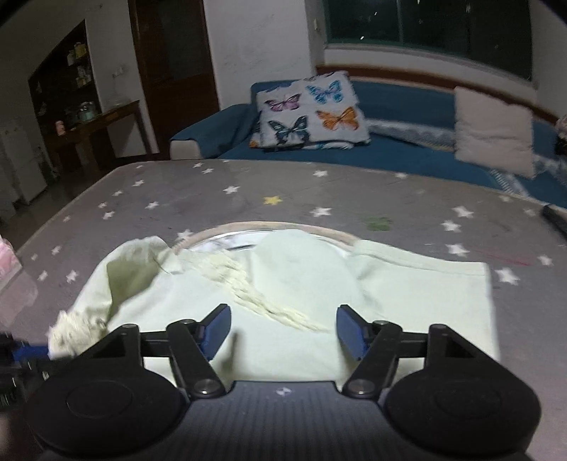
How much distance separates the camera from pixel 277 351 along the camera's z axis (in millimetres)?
145

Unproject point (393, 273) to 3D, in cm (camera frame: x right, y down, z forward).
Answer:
(10.6, 2.7, 23.9)

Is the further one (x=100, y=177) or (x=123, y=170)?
(x=100, y=177)

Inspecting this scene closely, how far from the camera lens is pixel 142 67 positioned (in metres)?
1.801

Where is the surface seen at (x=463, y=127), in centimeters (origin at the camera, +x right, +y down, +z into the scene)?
(106.2, -70.0, 117.1)

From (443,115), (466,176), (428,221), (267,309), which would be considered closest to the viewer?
(267,309)

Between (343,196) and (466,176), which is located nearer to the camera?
(343,196)

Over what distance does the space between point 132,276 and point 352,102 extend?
4.978 feet

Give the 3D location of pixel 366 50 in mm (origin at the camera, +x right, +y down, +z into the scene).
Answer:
(687, -1626, 1674)

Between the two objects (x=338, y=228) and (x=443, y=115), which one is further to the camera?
(x=443, y=115)

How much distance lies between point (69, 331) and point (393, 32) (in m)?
2.663

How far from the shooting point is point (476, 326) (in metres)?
0.173

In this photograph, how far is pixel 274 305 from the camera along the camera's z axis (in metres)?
0.170

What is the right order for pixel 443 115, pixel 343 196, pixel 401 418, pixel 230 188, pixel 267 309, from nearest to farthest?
pixel 401 418, pixel 267 309, pixel 343 196, pixel 230 188, pixel 443 115

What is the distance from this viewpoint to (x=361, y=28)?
5.476 ft

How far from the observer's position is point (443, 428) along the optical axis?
36 millimetres

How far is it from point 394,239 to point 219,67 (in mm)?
2085

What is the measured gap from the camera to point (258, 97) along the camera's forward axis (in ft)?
4.928

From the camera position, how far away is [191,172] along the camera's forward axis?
490 millimetres

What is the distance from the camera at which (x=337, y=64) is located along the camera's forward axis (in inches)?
71.48

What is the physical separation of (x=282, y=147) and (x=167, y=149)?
165.2cm

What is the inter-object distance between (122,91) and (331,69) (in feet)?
6.979

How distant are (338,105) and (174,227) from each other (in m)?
1.331
